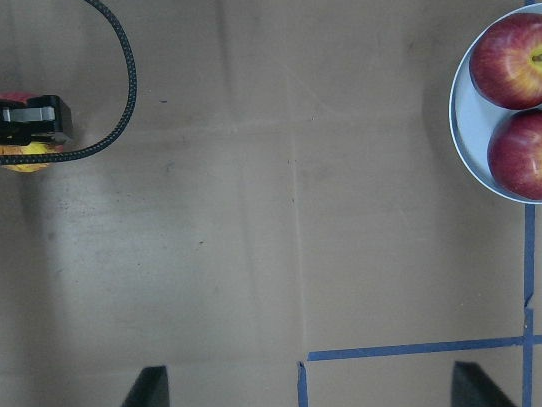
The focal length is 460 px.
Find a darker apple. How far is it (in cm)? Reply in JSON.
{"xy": [521, 65], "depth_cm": 37.0}
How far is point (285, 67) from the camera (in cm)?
43.6
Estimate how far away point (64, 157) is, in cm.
36.4
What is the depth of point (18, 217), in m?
0.452
